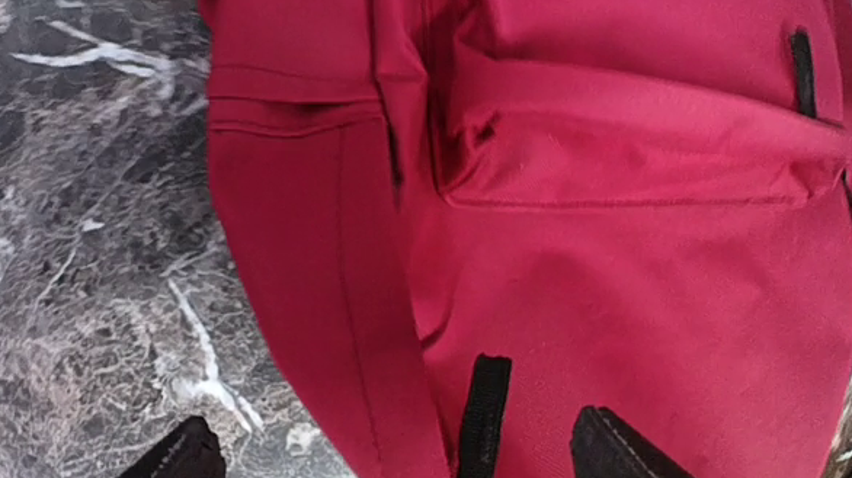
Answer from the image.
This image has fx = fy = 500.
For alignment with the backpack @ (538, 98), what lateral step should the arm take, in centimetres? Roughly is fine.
Right by 5 cm

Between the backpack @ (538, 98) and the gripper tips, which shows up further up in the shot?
The backpack @ (538, 98)

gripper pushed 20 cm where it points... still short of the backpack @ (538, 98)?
Nope

